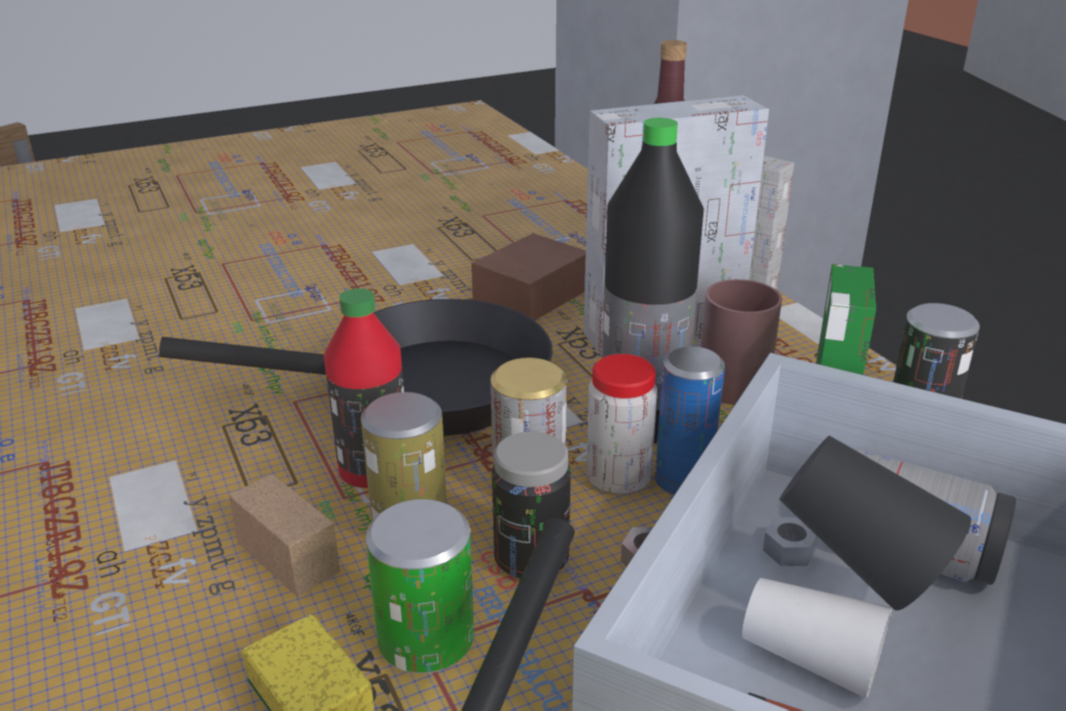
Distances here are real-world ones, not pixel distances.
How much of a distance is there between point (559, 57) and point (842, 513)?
1937 millimetres

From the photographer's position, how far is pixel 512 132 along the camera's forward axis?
1850mm

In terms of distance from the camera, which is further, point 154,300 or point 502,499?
point 154,300

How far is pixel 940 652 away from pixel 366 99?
474.0 cm

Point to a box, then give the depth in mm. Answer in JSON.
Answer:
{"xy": [530, 275], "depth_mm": 1201}

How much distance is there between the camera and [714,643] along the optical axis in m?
0.76

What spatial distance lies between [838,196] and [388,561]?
6.372 ft

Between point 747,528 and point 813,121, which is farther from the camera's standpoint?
point 813,121

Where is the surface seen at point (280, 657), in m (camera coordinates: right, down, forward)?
(-0.179, 0.214, 0.711)

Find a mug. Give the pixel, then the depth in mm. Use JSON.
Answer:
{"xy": [740, 330], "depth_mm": 1009}

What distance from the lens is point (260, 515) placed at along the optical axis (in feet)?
2.67

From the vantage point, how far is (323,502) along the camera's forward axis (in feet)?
3.00

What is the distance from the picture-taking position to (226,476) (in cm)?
94.9

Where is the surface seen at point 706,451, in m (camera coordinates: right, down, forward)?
(0.135, 0.075, 0.777)

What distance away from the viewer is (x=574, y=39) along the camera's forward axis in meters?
2.35

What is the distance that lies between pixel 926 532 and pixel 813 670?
12.8 cm

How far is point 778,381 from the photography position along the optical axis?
0.90m

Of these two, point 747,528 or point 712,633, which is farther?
point 747,528

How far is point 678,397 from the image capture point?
0.86 m
